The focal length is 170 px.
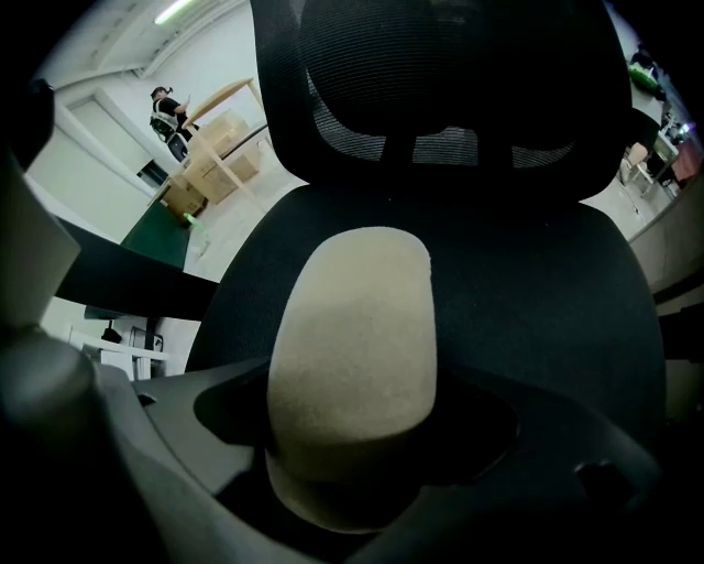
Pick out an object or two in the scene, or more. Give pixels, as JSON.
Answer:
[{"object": "case", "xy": [352, 365]}]

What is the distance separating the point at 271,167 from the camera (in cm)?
127.7

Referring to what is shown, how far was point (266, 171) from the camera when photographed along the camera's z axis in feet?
4.192

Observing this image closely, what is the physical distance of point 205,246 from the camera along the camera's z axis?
1.084m
